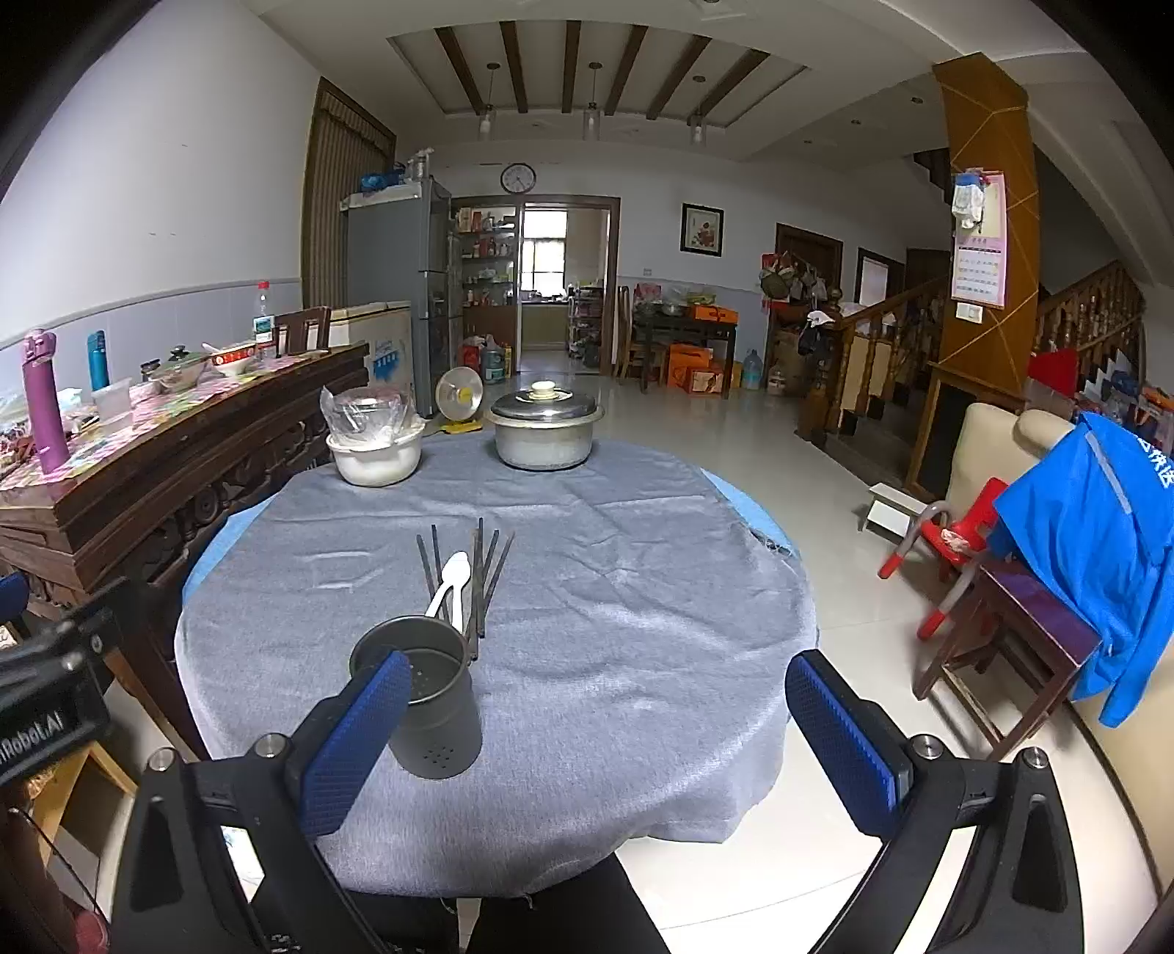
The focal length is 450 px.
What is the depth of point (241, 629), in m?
0.379
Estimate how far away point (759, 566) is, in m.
0.547
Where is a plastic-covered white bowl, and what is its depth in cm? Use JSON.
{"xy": [381, 465], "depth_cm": 68.6}
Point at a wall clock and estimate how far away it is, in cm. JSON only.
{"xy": [519, 177], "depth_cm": 371.6}
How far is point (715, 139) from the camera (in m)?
3.203
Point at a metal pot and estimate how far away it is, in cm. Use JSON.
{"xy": [540, 425], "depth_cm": 72.7}
